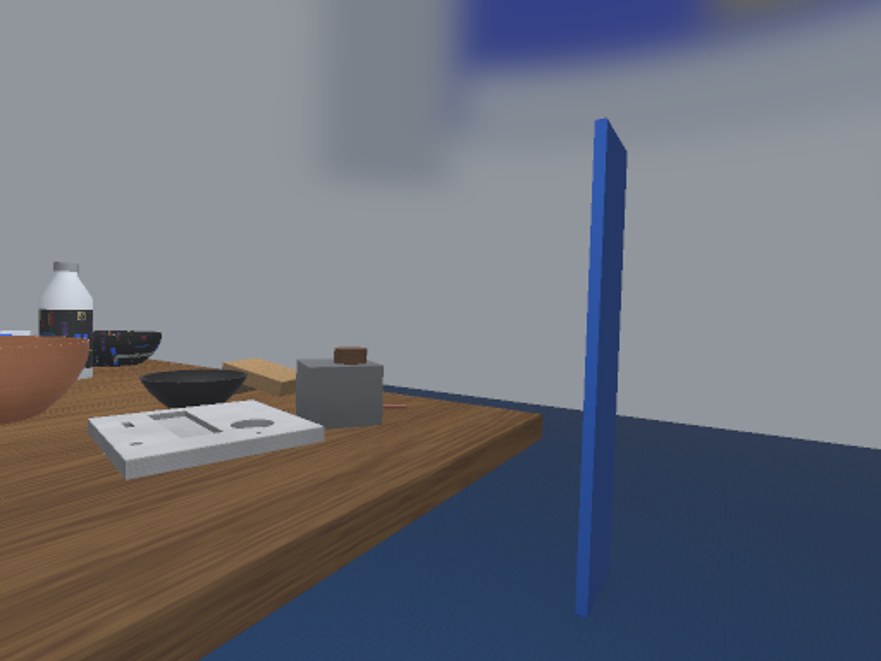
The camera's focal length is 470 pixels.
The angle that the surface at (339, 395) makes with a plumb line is 0°.
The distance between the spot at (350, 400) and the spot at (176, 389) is 18 centimeters.
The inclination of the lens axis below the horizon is 2°.
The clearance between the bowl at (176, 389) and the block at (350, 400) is 7 centimeters.
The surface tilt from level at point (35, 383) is 65°.
